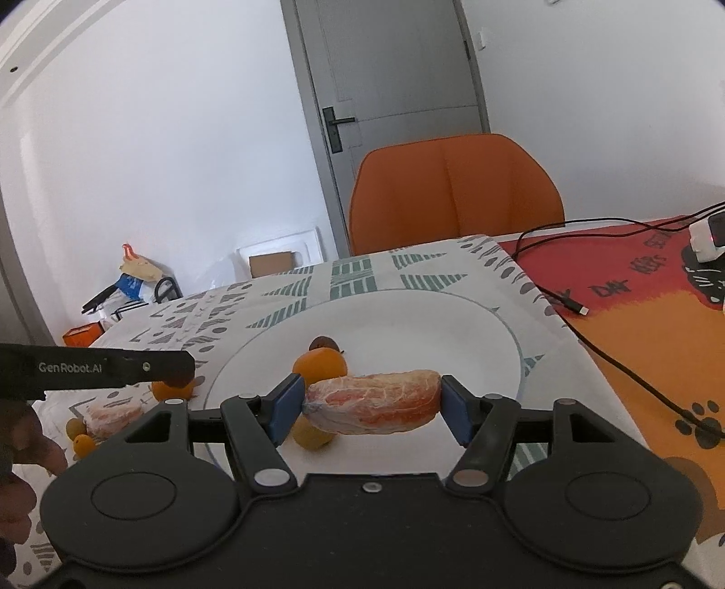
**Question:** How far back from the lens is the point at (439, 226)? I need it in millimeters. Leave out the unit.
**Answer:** 736

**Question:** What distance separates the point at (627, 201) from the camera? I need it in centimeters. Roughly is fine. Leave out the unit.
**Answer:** 69

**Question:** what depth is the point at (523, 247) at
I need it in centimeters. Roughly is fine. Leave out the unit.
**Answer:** 43

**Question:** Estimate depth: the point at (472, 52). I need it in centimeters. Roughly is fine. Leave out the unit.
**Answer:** 131

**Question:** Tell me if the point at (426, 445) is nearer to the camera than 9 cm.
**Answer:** No

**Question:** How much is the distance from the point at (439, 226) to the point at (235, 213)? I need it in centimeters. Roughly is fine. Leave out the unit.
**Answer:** 132

